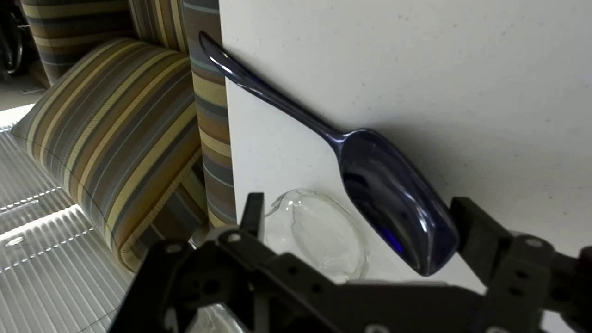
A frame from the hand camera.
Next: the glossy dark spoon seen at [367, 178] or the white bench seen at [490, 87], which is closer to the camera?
the white bench
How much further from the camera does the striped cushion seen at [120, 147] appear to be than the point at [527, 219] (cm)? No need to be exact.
41 cm
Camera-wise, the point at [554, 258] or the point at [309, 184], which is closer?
the point at [554, 258]
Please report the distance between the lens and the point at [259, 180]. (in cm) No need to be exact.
30 cm
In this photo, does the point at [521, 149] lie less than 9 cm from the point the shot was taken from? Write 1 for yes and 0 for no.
0
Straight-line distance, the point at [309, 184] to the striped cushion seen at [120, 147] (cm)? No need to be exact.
44 cm
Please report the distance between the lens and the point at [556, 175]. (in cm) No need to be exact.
14 cm
